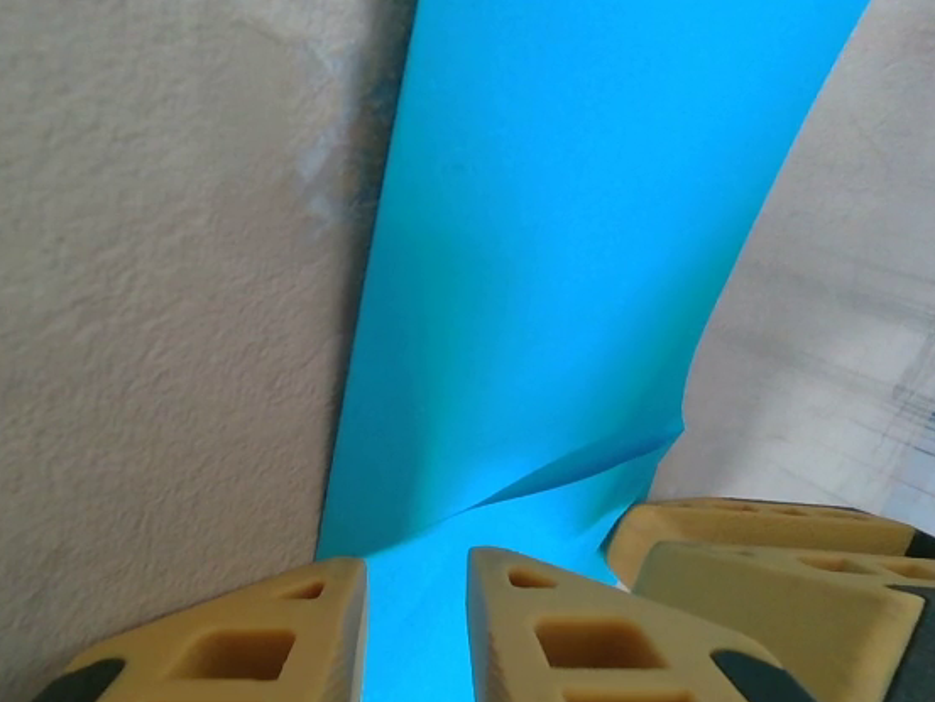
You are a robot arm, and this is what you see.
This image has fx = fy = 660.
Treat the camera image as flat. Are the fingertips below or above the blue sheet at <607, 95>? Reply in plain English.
The fingertips appear below the blue sheet at <607, 95> in the camera image.
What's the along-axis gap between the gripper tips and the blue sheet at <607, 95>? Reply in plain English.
Moving straight along its axis, the tool tip reaches the level of the blue sheet at <607, 95> after 0.025 m.
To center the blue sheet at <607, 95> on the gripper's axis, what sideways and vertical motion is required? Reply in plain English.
In the end effector's frame, pointing the fingers straight at the blue sheet at <607, 95> calls for a shift of 0.027 m to the right and 0.062 m up.
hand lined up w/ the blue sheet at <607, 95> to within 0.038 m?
No.
